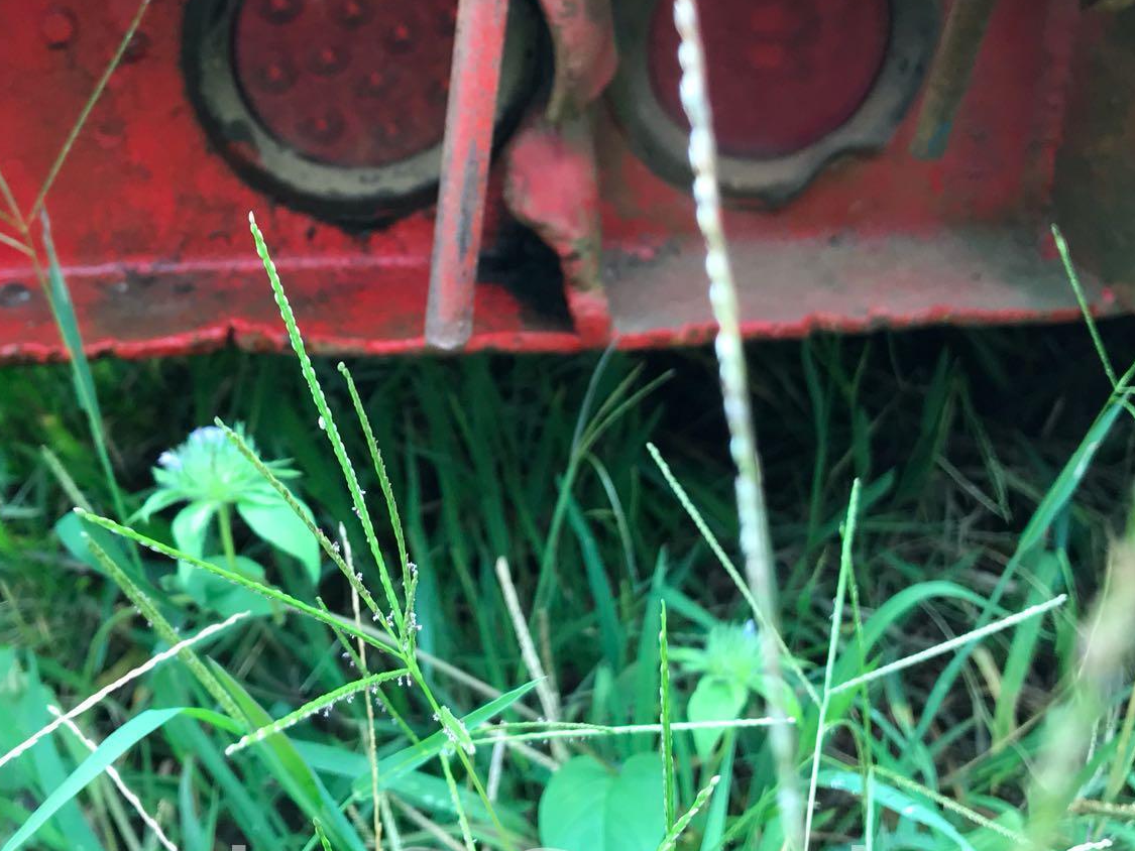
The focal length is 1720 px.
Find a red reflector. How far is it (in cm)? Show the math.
Pixel: (777, 52)
Endpoints: (654, 91), (890, 16)
Size in the image = sqrt((890 - 654)**2 + (91 - 16)**2) = 248 px
Real size ~ 9.5 cm
Depth = focal length * real size / size in the image = 1720 * 9.5 / 248 = 65.9 cm
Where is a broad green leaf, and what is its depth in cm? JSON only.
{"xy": [601, 825], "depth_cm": 51.1}
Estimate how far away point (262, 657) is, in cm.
68.2
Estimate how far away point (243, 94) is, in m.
0.649
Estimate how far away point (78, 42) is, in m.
0.636
